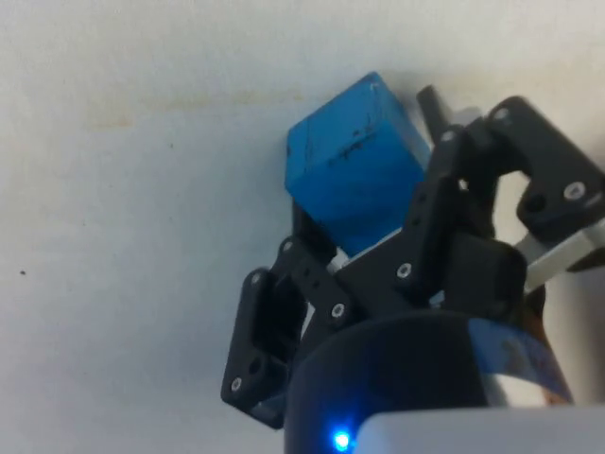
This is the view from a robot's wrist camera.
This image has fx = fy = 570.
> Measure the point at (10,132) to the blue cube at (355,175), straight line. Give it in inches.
Roughly 6.6 inches in a straight line.
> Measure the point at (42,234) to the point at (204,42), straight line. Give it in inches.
Roughly 5.6 inches in a straight line.
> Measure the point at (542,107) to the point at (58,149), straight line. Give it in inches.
Roughly 8.9 inches in a straight line.
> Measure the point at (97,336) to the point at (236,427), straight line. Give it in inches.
Roughly 4.8 inches in a straight line.
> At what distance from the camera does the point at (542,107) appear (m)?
Its depth is about 0.259 metres.
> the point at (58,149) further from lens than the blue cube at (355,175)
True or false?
true
